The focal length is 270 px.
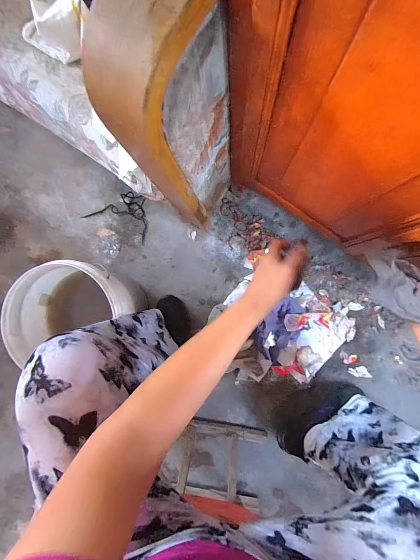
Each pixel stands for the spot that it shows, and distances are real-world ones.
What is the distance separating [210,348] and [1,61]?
2.113 ft

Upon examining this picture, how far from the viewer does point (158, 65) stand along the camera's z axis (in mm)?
230

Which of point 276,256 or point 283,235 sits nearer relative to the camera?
point 276,256

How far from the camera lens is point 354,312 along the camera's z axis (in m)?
0.72

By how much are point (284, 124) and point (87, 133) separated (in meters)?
0.37

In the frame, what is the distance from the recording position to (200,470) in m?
0.72

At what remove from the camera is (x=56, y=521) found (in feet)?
0.70

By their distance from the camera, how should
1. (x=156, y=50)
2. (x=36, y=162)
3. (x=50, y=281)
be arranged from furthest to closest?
(x=36, y=162) > (x=50, y=281) > (x=156, y=50)

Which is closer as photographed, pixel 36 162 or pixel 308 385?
pixel 308 385

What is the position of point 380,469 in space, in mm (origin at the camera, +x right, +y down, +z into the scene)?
(255, 284, 402)

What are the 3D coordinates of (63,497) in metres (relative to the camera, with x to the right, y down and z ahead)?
(-0.122, 0.180, 0.223)

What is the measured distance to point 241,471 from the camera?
760mm

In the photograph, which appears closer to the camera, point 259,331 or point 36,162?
point 259,331

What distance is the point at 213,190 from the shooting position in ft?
1.87

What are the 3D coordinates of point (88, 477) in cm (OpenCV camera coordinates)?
(-10.6, 17.2, 23.5)

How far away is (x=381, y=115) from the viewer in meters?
0.25

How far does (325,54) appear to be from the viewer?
0.727 feet

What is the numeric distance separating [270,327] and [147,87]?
1.922 ft

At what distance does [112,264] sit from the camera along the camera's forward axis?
78.2cm

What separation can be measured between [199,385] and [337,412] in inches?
18.68

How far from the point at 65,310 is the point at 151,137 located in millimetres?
589

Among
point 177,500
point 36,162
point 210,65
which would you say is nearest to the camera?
point 210,65

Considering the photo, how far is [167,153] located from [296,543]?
0.54m
